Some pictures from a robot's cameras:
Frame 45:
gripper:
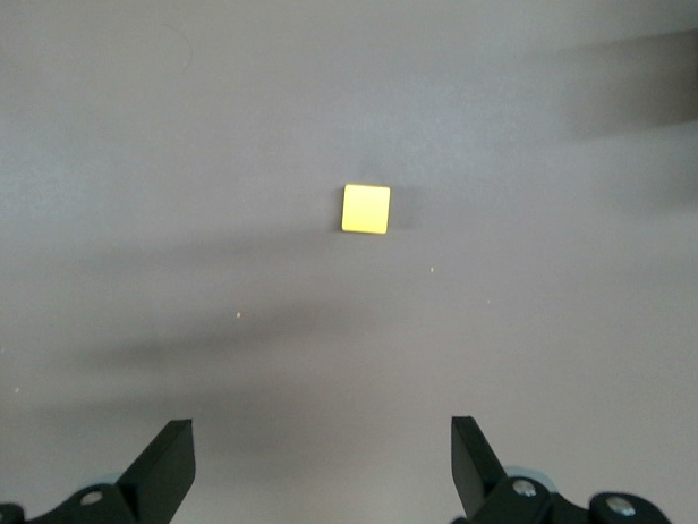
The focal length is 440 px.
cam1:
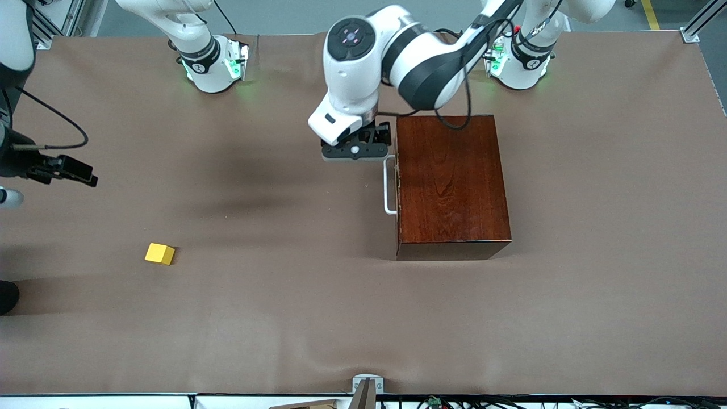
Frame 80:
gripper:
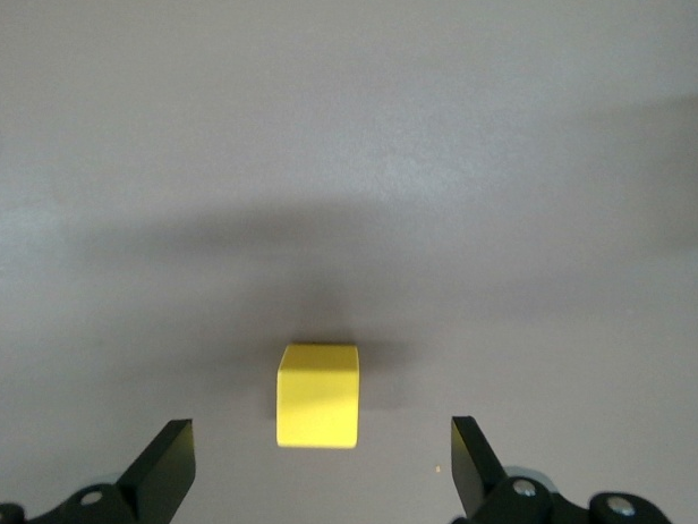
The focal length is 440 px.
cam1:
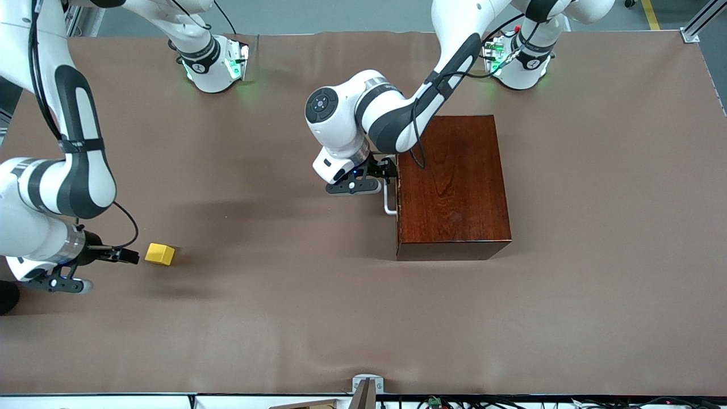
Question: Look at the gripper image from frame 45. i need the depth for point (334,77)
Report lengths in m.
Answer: The camera is 0.496 metres from point (334,77).

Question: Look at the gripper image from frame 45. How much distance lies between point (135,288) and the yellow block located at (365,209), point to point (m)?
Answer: Straight line: 0.306 metres.

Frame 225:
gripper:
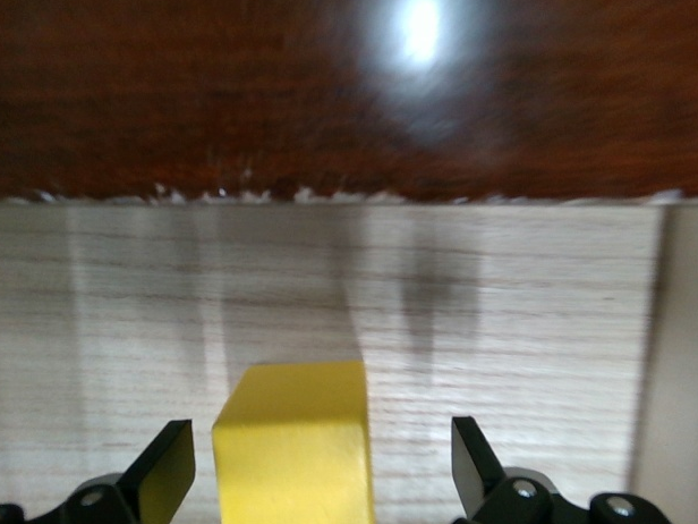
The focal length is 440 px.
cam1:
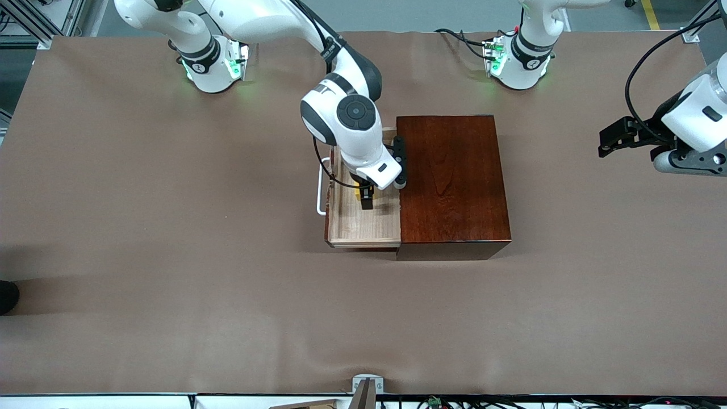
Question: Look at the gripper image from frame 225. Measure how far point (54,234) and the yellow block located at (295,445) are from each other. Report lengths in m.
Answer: Around 0.127 metres.

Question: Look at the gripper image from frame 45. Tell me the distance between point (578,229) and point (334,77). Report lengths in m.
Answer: Straight line: 0.336 metres.

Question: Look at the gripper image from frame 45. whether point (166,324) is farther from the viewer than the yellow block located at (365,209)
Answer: yes

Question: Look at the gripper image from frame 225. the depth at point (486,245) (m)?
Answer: 0.172 metres from the camera.

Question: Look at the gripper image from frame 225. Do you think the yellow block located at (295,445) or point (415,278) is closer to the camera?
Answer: The yellow block located at (295,445), by the look of it.

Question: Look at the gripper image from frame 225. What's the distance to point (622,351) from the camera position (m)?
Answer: 0.177 metres.

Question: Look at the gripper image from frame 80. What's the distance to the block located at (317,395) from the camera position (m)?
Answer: 0.263 metres, roughly.

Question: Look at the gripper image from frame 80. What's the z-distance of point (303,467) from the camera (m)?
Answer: 0.317 metres or so.

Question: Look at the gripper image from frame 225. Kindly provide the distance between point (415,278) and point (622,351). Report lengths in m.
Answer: Roughly 0.091 metres.

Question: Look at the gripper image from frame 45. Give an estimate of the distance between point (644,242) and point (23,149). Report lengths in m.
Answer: About 0.748 metres.

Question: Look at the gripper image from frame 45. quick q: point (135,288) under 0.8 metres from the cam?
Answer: yes

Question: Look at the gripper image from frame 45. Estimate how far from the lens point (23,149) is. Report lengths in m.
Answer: Point (23,149) sits about 0.519 metres away.

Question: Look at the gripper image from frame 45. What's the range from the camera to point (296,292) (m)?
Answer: Around 0.540 metres.

